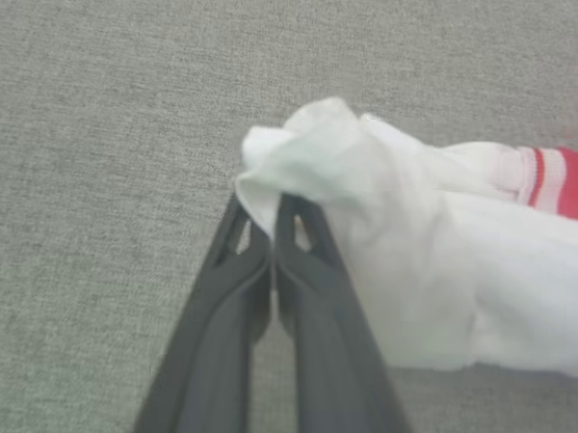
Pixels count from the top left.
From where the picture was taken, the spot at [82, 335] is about one hundred sixty-one millimetres away.
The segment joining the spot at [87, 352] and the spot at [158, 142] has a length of seventy-five millimetres.
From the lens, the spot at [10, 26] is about two hundred eight millimetres away.
